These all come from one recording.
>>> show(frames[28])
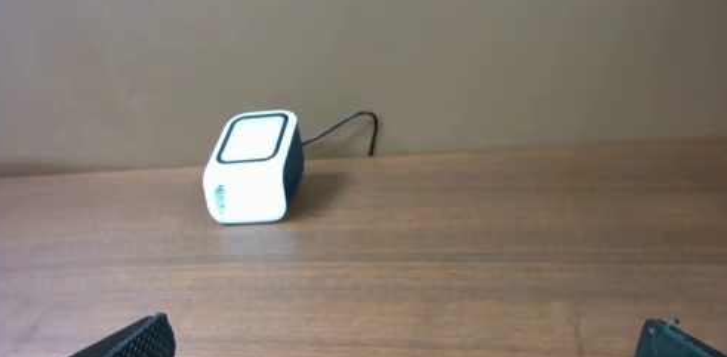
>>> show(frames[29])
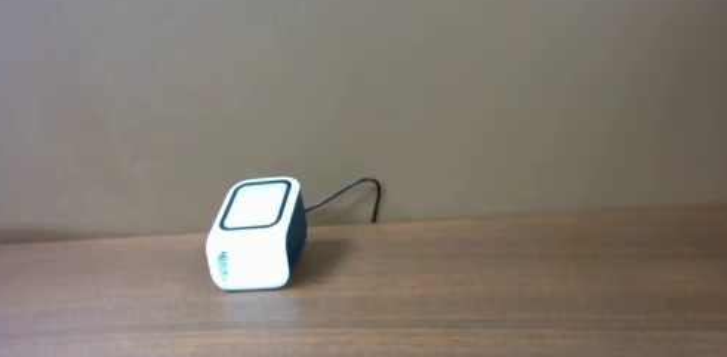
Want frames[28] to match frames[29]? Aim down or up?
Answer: up
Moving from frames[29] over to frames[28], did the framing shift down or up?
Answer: down
